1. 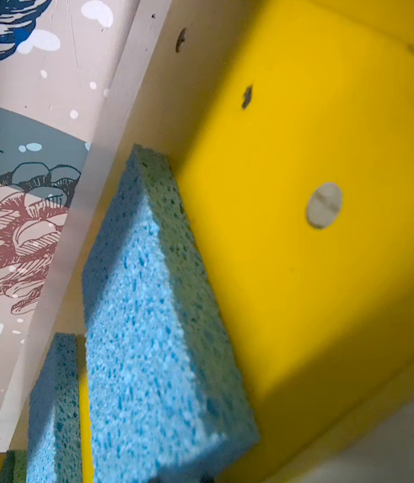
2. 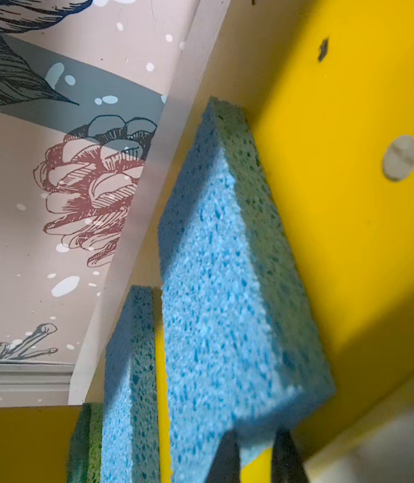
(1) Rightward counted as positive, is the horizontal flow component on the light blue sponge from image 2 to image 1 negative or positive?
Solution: negative
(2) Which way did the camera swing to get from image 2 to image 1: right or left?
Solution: right
